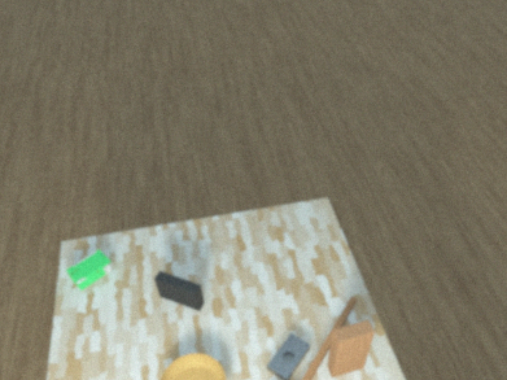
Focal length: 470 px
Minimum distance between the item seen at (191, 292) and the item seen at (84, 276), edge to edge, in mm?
138
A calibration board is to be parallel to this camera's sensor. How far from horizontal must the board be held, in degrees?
46
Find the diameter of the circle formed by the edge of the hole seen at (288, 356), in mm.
23
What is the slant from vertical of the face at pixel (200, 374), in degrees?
89
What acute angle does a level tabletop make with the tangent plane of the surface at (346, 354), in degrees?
90
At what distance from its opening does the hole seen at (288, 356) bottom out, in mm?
17
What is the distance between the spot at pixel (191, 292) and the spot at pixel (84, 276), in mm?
257
